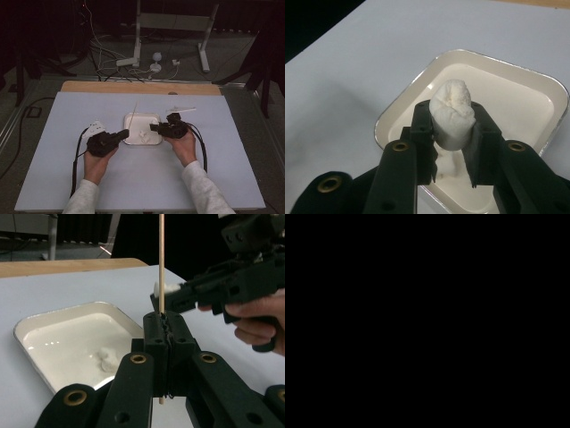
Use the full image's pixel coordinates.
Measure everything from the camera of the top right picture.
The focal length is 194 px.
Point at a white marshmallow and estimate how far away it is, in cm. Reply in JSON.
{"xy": [452, 110], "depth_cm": 9.0}
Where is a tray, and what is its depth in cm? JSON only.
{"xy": [524, 89], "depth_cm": 19.9}
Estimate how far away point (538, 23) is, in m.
0.250
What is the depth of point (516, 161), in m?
0.063
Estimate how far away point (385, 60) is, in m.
0.306
